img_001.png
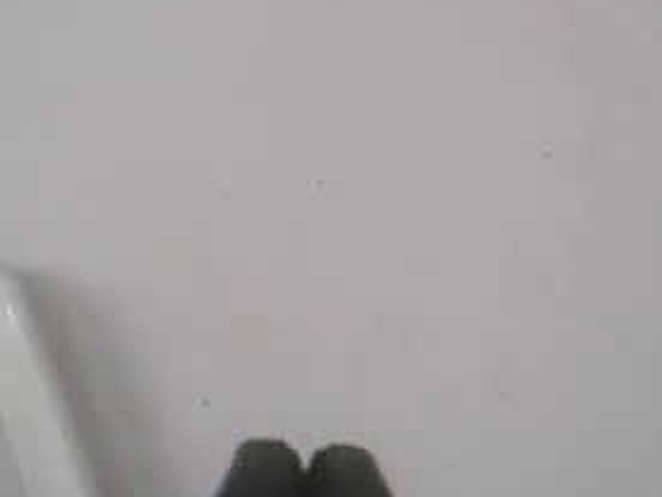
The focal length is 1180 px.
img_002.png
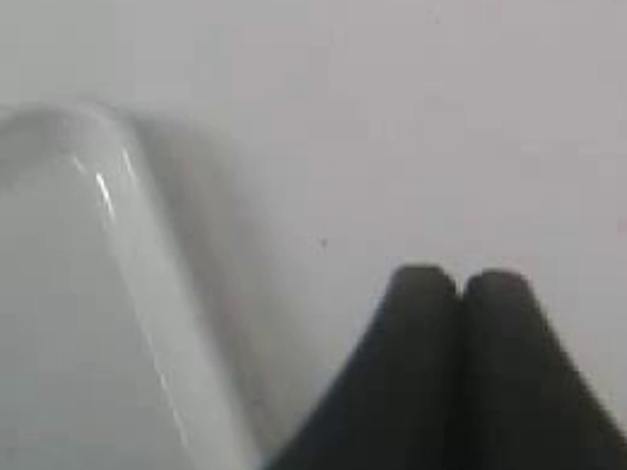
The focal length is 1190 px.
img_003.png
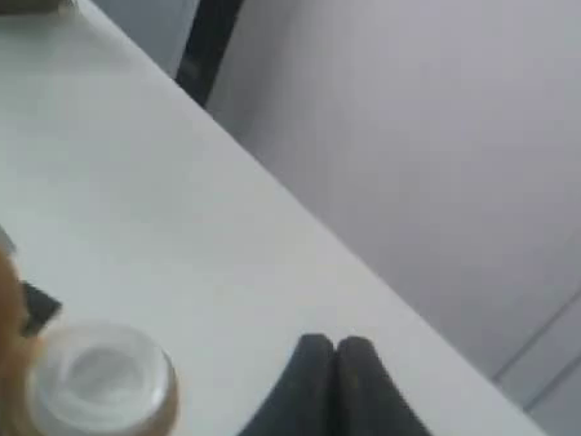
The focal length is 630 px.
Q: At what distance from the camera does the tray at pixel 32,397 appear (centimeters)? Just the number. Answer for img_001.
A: 34.2
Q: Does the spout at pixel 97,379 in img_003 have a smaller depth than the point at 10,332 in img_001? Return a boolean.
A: true
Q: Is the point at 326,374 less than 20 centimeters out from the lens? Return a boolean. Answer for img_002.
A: false
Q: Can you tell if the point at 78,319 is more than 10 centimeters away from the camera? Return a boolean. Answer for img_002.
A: true
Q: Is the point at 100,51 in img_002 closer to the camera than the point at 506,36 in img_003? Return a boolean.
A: true
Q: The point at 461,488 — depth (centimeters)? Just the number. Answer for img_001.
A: 33.6
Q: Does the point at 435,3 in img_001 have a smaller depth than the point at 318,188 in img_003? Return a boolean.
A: true
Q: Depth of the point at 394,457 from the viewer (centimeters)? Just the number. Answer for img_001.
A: 34.0
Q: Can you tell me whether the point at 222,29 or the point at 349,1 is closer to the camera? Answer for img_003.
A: point at 349,1
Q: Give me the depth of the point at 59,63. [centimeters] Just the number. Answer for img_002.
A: 38.2
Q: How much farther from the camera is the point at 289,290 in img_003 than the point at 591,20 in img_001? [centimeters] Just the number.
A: 15.6
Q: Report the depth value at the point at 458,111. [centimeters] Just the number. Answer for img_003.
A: 103.1
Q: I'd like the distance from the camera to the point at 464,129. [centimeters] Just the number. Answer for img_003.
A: 103.0
